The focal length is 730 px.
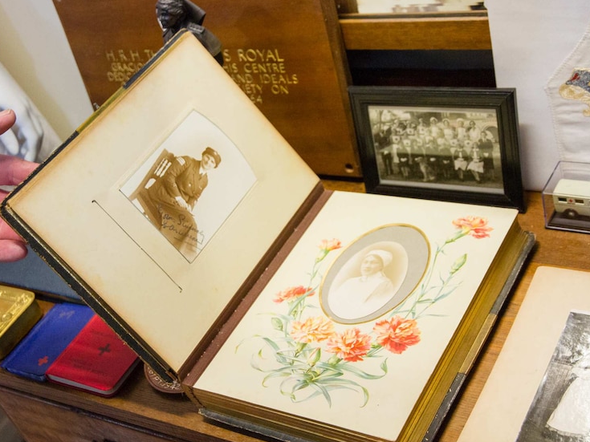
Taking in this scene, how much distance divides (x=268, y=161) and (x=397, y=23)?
25 centimetres

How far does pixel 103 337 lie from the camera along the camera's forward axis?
1032mm

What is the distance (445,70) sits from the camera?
1.03m

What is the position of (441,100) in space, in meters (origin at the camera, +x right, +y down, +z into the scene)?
(0.19, -0.16, 0.94)

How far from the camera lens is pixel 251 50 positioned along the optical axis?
1127 mm

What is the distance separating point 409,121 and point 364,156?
96 millimetres

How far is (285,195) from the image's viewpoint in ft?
3.33

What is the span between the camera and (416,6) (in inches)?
37.9

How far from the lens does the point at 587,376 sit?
29.4 inches

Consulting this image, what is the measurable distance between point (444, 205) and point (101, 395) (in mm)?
522

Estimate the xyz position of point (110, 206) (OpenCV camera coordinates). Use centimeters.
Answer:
(-21, -2, 84)

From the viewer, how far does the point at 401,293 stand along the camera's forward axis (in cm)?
86

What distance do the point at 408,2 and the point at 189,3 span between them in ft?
0.96

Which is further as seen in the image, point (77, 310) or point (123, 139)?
point (77, 310)

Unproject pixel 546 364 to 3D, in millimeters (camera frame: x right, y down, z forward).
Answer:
(268, 153, 781)

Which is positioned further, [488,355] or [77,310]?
[77,310]

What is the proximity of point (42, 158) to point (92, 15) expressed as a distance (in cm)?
39

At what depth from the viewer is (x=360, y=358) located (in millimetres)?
811

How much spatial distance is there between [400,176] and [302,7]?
0.91 ft

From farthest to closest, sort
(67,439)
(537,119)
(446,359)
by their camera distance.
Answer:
1. (67,439)
2. (537,119)
3. (446,359)

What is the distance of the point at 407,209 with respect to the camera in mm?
971

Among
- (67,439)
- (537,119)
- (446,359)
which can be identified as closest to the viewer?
(446,359)

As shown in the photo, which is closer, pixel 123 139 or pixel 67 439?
pixel 123 139
